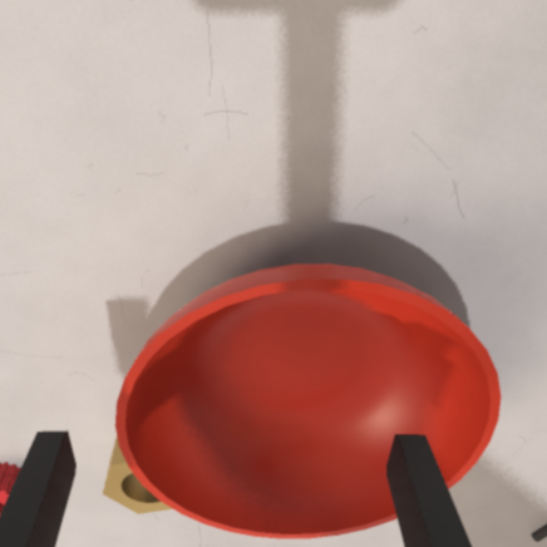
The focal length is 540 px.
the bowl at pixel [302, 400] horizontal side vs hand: Right.
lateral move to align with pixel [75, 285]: Left 5.1 cm.
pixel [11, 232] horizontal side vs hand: Left.
